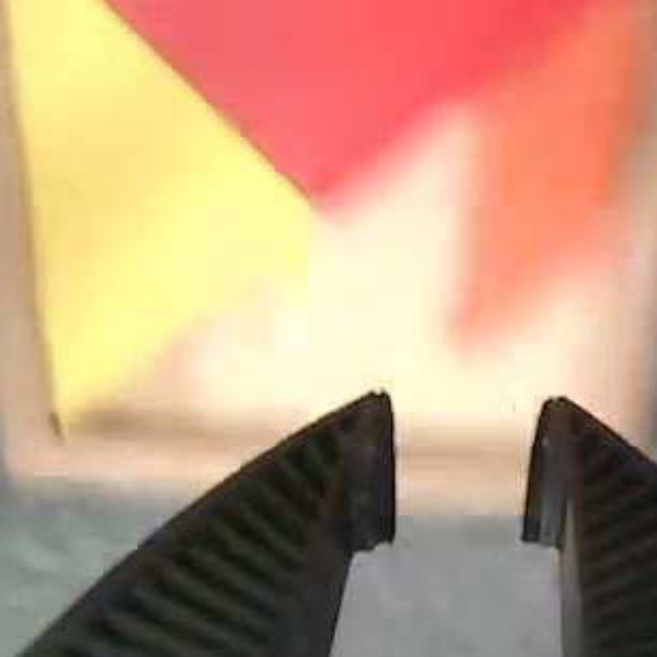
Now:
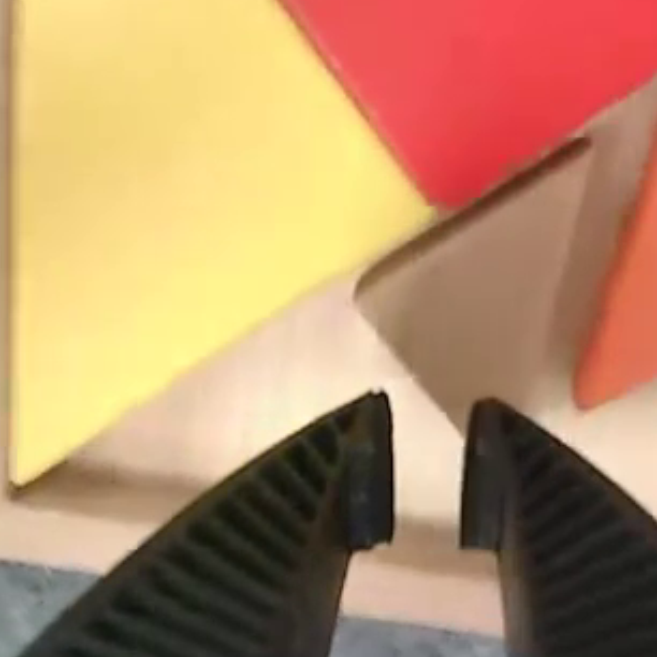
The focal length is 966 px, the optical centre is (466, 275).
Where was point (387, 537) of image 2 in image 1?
on the gripper
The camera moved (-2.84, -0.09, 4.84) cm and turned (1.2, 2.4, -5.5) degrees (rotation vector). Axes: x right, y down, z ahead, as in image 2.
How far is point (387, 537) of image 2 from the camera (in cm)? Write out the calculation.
Match in image 1: it moves with the camera, so can't triangulate
Estimated depth ≈ 12.3 cm
